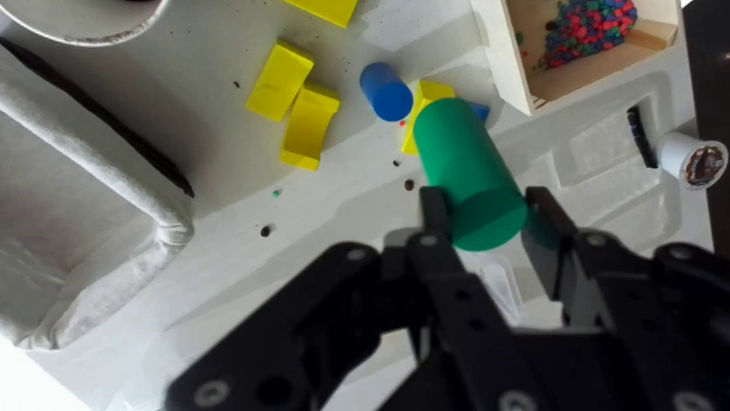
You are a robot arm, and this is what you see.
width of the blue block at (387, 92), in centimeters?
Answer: Maybe 2.7 cm.
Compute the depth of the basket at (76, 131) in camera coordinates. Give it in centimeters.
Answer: Somewhere near 28.6 cm.
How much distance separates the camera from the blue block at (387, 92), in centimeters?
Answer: Around 33.9 cm.
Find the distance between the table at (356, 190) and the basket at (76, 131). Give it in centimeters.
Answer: Close to 21.3 cm.
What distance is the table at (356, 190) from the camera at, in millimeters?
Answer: 429 mm from the camera.
